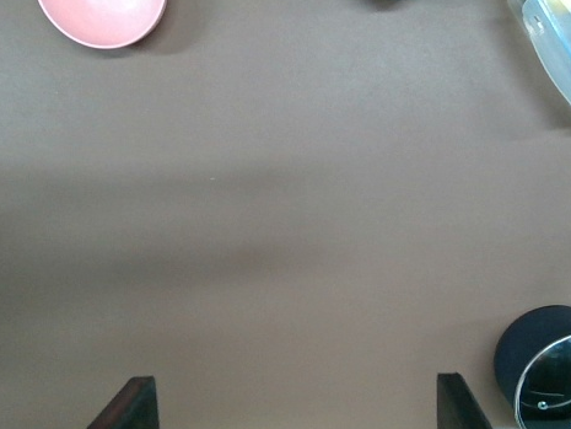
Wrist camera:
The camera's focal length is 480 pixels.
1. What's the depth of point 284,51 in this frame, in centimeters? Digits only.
54.9
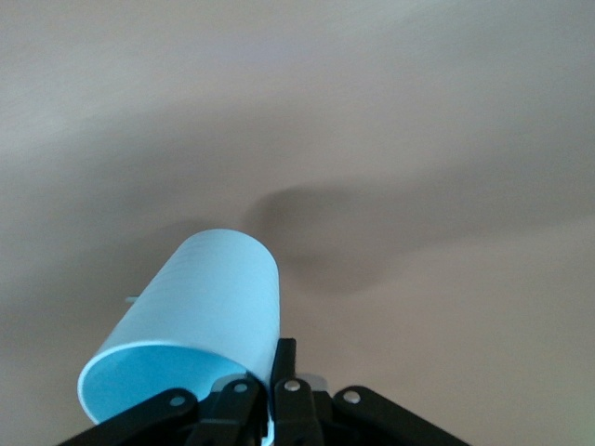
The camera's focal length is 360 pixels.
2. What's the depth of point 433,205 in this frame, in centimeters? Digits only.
23.4
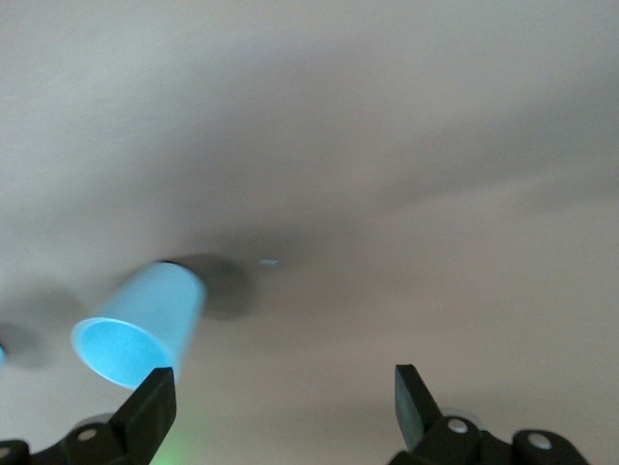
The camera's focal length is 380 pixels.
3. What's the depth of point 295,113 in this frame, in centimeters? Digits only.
24.6
